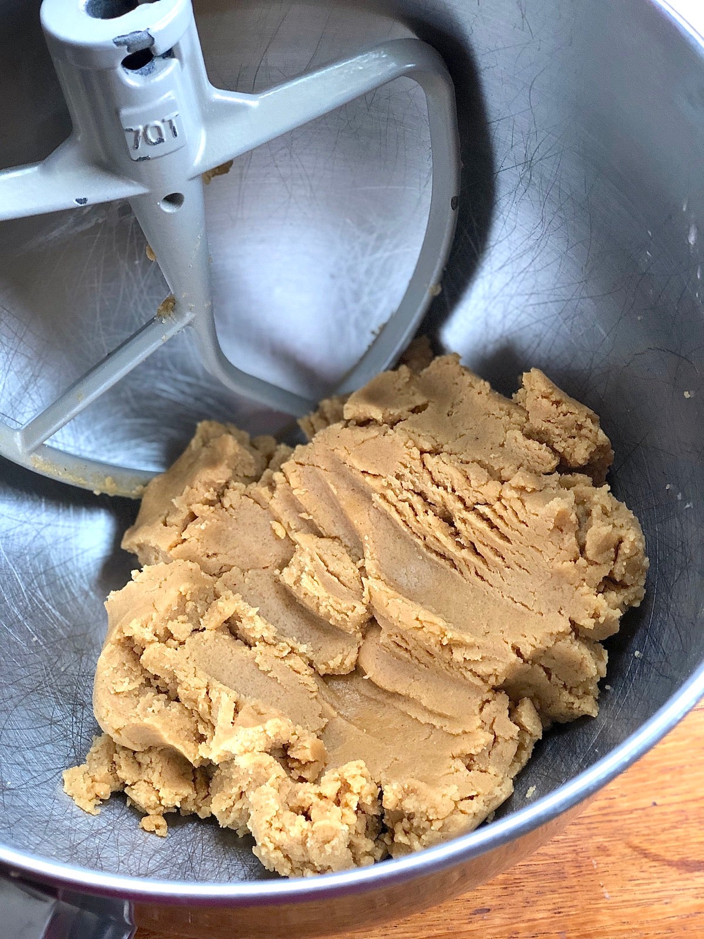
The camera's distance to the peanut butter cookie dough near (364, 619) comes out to 38.1cm.
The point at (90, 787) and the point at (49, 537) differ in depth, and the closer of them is the point at (90, 787).
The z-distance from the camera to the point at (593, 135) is 38.3cm.
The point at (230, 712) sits 35.8cm from the camera.
